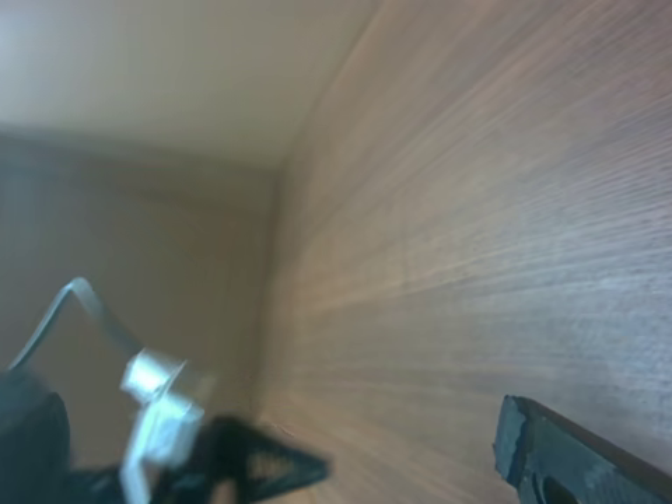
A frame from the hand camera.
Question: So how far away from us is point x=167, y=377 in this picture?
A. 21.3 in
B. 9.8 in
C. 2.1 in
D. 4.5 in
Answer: B

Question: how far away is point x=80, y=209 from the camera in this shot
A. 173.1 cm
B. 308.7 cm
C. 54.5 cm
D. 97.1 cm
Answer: D

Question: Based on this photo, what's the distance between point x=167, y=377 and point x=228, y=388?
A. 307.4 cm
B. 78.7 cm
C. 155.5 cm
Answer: B

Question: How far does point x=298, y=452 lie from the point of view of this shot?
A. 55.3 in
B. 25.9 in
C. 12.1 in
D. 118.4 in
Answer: C

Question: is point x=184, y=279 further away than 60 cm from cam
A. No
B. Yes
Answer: B

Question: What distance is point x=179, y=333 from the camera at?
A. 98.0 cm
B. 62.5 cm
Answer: A

